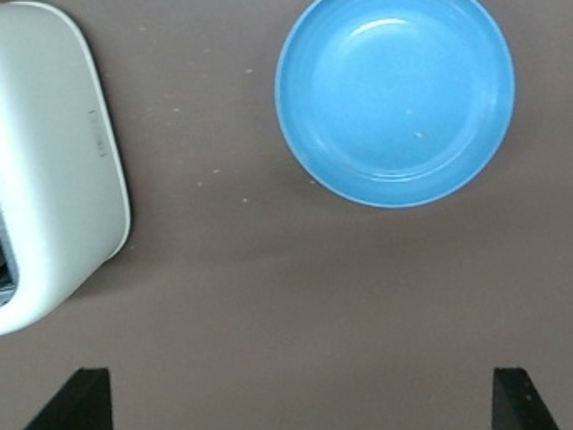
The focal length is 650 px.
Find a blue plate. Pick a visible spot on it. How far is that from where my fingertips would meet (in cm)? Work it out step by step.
Where the fingertips would meet: pixel (305, 381), depth ≈ 16.4 cm
Blue plate: pixel (397, 89), depth ≈ 55.6 cm
Forward = object depth − fingertip depth = 55.6 − 16.4 = 39.2 cm
Right of the fingertips ≈ 5.5 cm
Down from the fingertips ≈ -10.3 cm
Total distance = √(forward² + right² + down²) = √(39.2² + 5.5² + (-10.3)²) = 40.9 cm
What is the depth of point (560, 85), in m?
0.56
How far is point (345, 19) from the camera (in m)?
0.54
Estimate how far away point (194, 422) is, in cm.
62.1
